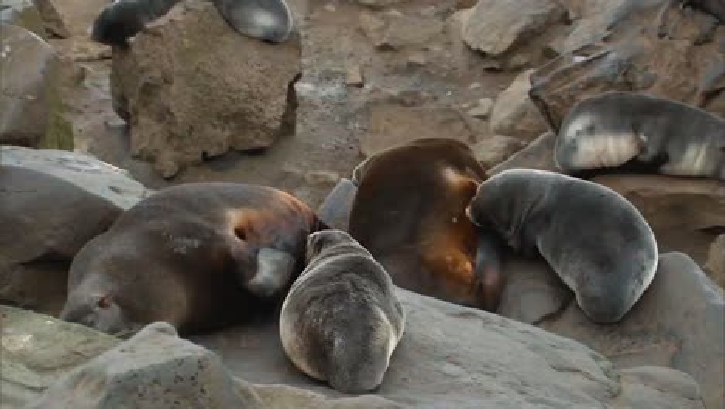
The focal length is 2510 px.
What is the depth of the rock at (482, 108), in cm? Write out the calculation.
Edge pixels: (466, 110), (491, 110)
Physical size ~ 20.1 cm
Apparent size = 491 - 466 = 25 px
Depth = focal length * physical size / apparent size = 2510 * 20.1 / 25 = 2018.0 cm
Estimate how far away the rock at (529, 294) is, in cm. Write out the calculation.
Edge pixels: (503, 283), (572, 296)
Physical size ~ 30.0 cm
Apparent size = sqrt((572 - 503)**2 + (296 - 283)**2) = 70 px
Depth = focal length * physical size / apparent size = 2510 * 30.0 / 70 = 1075.7 cm
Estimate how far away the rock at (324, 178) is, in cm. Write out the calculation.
Edge pixels: (304, 177), (340, 178)
Physical size ~ 25.6 cm
Apparent size = sqrt((340 - 304)**2 + (178 - 177)**2) = 36 px
Depth = focal length * physical size / apparent size = 2510 * 25.6 / 36 = 1784.9 cm
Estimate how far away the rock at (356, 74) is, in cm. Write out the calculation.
Edge pixels: (357, 64), (357, 87)
Physical size ~ 20.1 cm
Apparent size = 87 - 64 = 23 px
Depth = focal length * physical size / apparent size = 2510 * 20.1 / 23 = 2193.5 cm
